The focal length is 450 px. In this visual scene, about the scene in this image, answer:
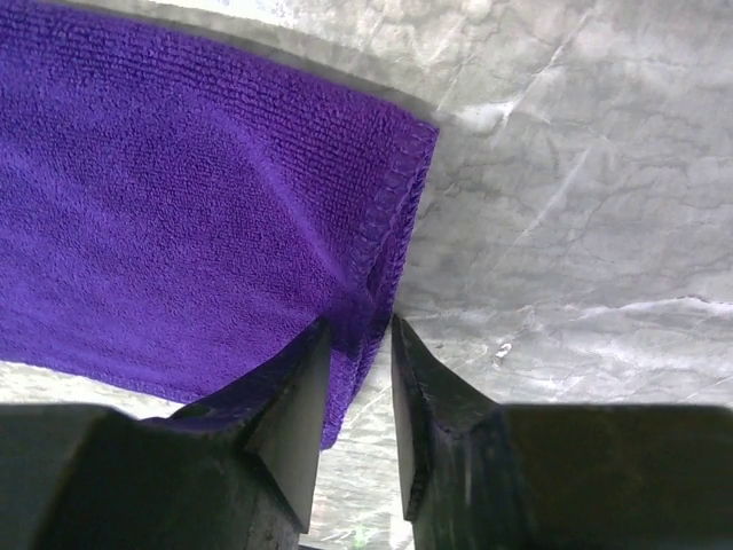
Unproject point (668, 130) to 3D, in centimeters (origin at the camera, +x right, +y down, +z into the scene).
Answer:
(6.3, -3.1, 9.5)

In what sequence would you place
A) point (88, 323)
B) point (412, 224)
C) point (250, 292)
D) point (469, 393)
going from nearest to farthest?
point (469, 393), point (412, 224), point (250, 292), point (88, 323)

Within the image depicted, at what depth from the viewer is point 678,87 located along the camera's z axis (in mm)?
89

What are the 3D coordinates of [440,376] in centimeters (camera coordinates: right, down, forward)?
(1.4, 2.2, 9.4)

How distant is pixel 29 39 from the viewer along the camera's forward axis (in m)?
0.093

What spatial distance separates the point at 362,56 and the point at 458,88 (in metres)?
0.021

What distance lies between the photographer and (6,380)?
0.210 metres

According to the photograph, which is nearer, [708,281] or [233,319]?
[708,281]

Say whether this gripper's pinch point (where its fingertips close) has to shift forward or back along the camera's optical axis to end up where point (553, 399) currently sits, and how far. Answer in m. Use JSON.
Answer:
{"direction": "forward", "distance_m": 0.019}

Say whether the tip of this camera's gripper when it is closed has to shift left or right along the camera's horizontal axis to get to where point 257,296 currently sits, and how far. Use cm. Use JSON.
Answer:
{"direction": "left", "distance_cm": 3.2}

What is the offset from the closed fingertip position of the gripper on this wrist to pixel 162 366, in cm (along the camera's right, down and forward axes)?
(-8.0, 1.9, 2.9)

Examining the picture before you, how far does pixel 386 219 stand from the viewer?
0.357ft

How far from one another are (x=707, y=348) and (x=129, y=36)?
0.584 feet

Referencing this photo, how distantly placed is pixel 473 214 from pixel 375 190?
28mm

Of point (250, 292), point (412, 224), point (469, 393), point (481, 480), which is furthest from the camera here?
point (250, 292)

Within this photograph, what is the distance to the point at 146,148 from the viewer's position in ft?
0.355

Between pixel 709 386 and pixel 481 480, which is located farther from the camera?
pixel 709 386

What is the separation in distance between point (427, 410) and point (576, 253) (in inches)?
2.76

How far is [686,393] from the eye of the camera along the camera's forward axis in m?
0.158

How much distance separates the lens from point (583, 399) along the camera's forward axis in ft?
0.546

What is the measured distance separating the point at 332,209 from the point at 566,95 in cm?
5.7

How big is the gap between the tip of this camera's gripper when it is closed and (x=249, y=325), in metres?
0.038

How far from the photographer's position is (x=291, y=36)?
0.299ft

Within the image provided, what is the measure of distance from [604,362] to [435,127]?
0.103m

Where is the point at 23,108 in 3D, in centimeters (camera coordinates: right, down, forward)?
(-8.2, -3.8, 10.3)

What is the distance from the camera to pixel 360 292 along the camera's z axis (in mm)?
128

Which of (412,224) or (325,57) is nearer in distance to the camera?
(325,57)
